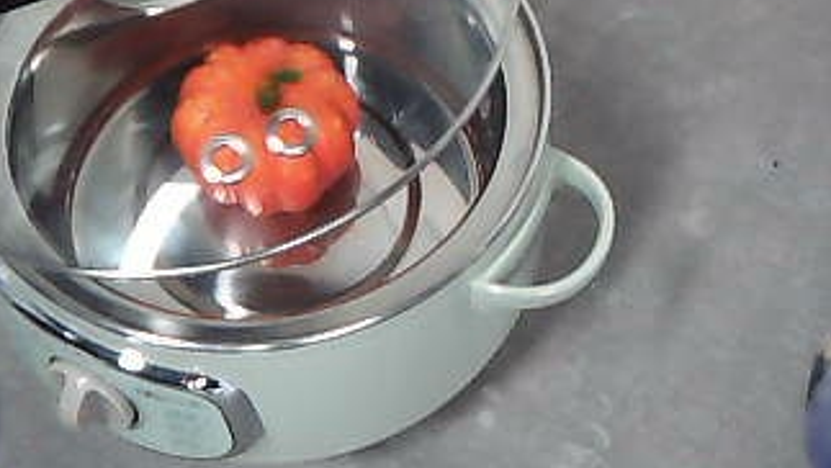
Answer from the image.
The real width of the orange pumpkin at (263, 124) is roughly 3 inches.
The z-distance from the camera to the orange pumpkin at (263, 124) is 19 inches.
